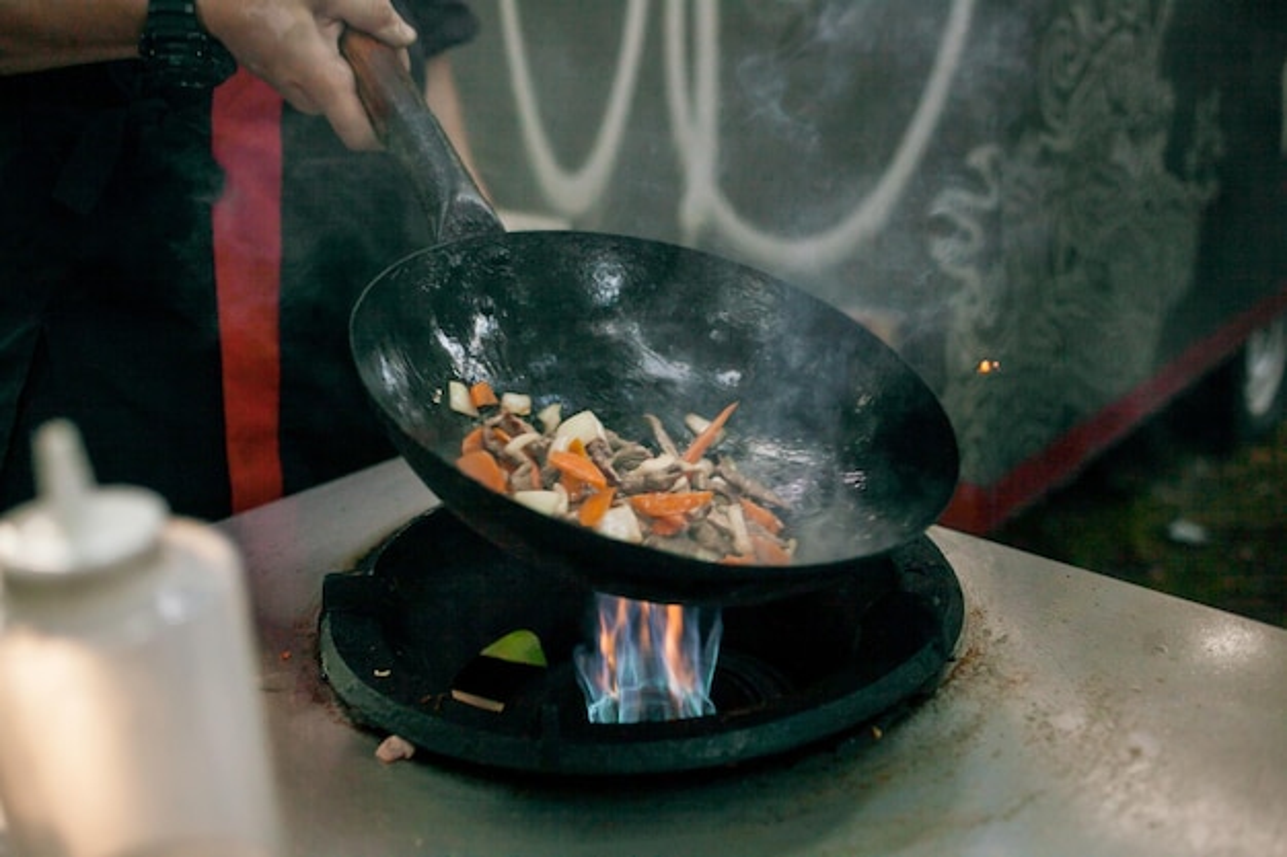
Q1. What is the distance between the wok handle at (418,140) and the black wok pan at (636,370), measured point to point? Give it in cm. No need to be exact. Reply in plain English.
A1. Somewhere around 20 cm.

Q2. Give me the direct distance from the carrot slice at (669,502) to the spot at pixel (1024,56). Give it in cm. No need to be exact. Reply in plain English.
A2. 78 cm

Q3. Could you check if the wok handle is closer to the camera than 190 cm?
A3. yes

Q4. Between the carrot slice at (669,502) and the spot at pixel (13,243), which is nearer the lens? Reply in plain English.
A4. The carrot slice at (669,502).

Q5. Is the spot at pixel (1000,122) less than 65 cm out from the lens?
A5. no

